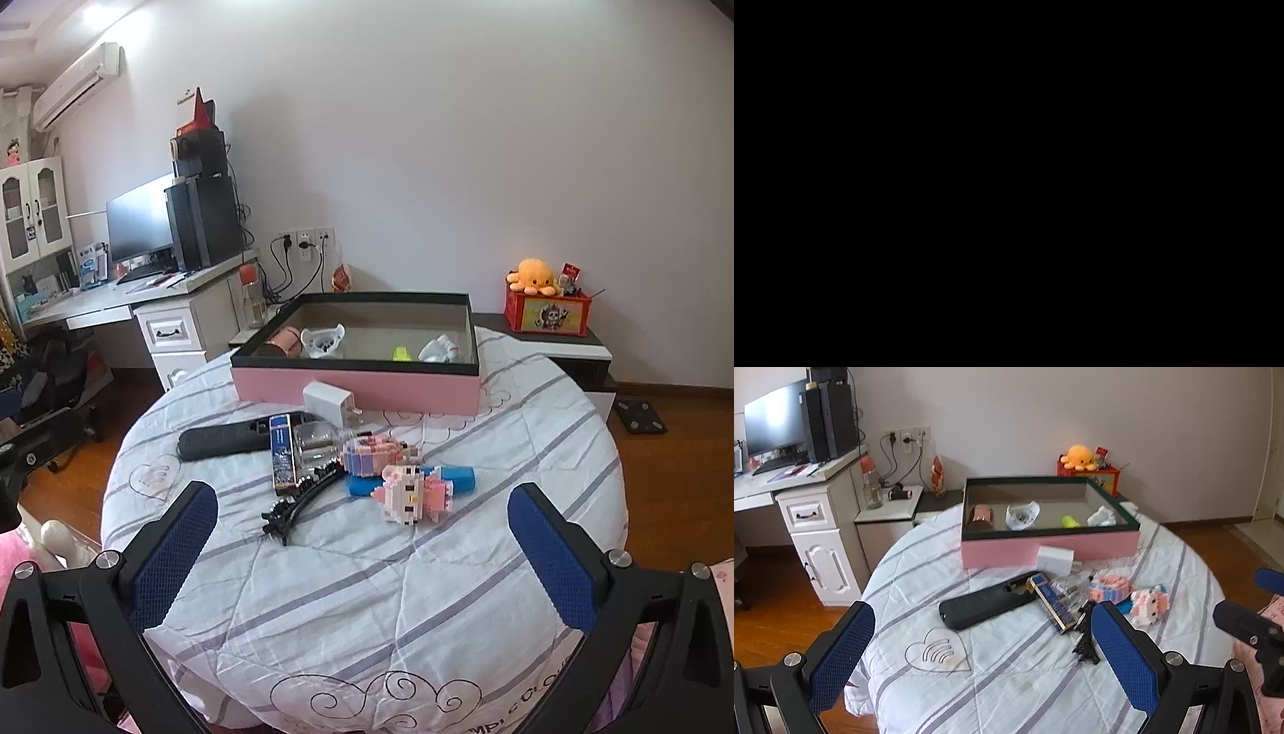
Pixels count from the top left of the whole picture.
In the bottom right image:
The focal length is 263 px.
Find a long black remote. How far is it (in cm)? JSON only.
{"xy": [988, 603], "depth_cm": 29.9}
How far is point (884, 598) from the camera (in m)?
0.316
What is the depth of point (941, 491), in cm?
141.6
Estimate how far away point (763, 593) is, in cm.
124.0
